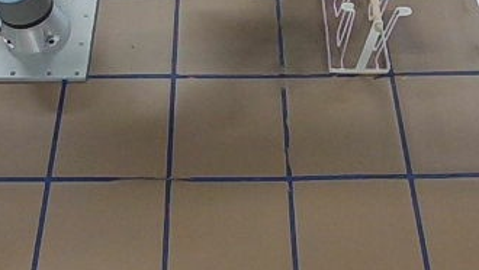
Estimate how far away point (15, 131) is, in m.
1.12
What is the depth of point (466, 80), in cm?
116.1
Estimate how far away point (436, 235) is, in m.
1.00
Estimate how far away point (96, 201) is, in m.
1.04
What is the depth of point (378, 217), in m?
1.02
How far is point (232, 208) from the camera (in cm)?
103.2
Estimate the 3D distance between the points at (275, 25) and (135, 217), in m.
0.54
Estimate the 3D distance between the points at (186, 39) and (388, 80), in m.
0.46
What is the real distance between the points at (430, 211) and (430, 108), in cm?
22.9
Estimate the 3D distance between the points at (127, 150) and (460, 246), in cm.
66.5
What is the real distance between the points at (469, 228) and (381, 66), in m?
0.38
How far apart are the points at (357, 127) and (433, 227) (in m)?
0.24
